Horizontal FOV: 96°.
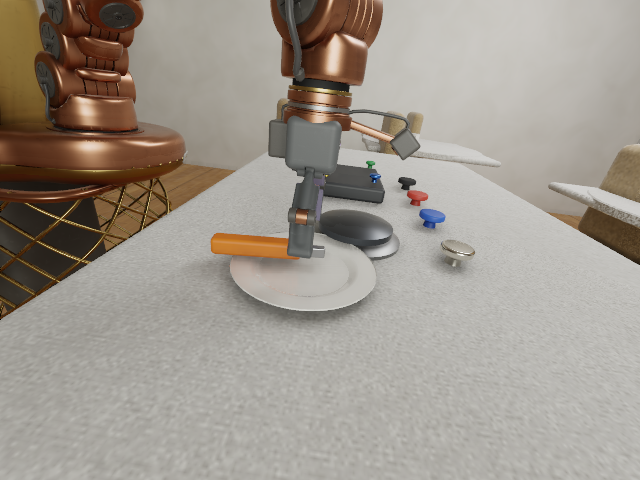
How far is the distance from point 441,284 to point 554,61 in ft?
12.889

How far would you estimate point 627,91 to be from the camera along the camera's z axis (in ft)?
9.918

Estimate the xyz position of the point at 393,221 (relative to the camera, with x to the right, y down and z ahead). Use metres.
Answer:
(0.143, -0.036, 0.560)

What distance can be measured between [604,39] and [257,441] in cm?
445.3

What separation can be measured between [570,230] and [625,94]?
12.805 feet

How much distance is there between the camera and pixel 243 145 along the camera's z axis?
361.5cm

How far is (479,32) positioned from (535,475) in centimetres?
384.0

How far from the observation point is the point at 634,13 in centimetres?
275.1

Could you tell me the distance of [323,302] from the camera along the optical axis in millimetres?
295

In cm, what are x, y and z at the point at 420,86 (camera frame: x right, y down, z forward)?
(110.7, -169.1, 316.8)

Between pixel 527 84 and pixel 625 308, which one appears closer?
pixel 625 308

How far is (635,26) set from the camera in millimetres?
2791

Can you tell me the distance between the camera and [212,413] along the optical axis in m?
0.196

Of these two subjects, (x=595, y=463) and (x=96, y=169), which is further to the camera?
(x=96, y=169)

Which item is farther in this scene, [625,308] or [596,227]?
[596,227]

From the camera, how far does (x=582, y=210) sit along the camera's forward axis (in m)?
3.597

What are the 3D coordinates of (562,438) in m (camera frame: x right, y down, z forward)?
(0.175, 0.143, 0.208)

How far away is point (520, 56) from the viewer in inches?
117.06

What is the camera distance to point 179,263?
351mm

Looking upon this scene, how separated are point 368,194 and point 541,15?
3664 millimetres

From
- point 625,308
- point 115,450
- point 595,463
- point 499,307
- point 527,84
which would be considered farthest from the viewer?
point 527,84

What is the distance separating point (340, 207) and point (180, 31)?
3.715 meters

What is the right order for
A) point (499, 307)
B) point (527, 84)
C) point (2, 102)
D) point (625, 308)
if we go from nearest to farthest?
point (499, 307) → point (625, 308) → point (2, 102) → point (527, 84)
